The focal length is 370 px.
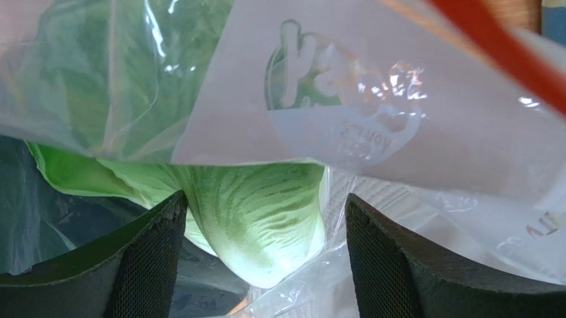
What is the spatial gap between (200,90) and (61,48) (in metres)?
0.068

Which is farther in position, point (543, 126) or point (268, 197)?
point (543, 126)

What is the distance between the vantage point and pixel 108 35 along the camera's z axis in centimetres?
17.1

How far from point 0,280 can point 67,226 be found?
5.98 inches

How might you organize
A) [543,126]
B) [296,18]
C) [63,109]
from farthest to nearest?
[543,126]
[296,18]
[63,109]

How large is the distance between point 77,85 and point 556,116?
0.345 metres

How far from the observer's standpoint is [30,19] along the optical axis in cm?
16.2

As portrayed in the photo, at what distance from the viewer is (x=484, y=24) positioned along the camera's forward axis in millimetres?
268

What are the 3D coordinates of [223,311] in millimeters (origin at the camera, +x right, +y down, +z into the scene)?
(-44, 111, 264)

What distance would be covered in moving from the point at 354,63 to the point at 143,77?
0.420 ft

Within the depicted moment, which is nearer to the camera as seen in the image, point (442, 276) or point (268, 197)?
point (442, 276)

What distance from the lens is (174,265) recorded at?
0.128m

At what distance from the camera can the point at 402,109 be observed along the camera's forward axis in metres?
0.255

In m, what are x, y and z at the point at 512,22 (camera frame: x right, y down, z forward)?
(0.171, -0.102, 0.277)

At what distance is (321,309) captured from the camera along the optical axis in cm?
26.9

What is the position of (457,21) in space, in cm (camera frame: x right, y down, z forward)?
(12.1, -9.6, 25.8)

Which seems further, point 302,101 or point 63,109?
point 302,101

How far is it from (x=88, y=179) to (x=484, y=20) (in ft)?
0.913

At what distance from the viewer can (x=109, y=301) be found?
0.247 ft

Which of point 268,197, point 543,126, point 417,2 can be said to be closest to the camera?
point 268,197

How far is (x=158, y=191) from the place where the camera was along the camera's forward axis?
164mm

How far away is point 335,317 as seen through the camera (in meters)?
0.262

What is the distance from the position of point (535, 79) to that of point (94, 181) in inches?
12.66
